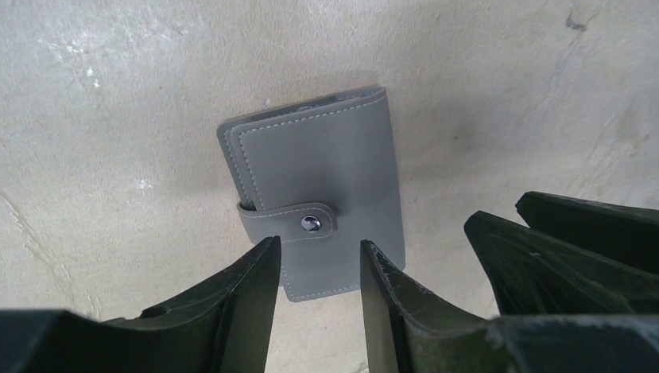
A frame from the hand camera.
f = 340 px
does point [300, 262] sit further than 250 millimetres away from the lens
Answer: No
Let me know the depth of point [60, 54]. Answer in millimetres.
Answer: Approx. 141 millimetres
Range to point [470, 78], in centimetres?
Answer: Approx. 16.9 centimetres
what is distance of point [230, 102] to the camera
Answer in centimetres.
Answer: Approx. 15.9 centimetres
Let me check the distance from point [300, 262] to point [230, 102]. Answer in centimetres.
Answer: Approx. 9.0 centimetres
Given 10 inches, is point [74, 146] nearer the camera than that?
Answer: Yes
